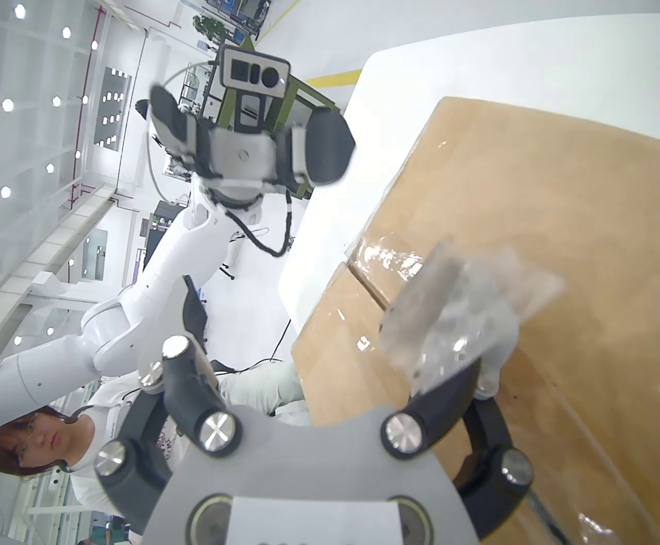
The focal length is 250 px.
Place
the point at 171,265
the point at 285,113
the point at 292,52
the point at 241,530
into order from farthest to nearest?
the point at 292,52
the point at 285,113
the point at 171,265
the point at 241,530

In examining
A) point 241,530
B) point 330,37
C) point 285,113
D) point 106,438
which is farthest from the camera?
point 330,37

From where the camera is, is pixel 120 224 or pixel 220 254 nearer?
pixel 220 254

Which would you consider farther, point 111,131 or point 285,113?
point 111,131

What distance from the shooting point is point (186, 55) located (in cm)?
498.8

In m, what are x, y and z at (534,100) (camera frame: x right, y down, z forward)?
(0.213, -0.163, 0.219)

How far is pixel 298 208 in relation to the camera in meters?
2.145

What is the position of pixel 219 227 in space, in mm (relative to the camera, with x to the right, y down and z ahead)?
(-136, -52, 334)

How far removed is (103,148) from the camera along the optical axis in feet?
17.443

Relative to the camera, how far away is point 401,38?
1430 millimetres

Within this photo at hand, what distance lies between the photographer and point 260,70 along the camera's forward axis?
22.8 cm

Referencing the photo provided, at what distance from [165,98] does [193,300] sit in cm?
12.7

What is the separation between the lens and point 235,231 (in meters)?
0.352

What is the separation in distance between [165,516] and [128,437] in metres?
0.031

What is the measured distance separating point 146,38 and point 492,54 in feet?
24.367

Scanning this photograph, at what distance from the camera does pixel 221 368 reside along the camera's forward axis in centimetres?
104.0

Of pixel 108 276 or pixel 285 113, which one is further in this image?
pixel 108 276

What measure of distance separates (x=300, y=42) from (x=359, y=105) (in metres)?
3.356

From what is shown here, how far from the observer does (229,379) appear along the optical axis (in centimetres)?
96.6

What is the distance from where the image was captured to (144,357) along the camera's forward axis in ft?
0.272

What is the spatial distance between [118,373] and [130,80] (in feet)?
23.938

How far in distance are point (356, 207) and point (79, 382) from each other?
54.0cm

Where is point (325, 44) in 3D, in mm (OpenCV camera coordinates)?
(65, -2195, 2307)
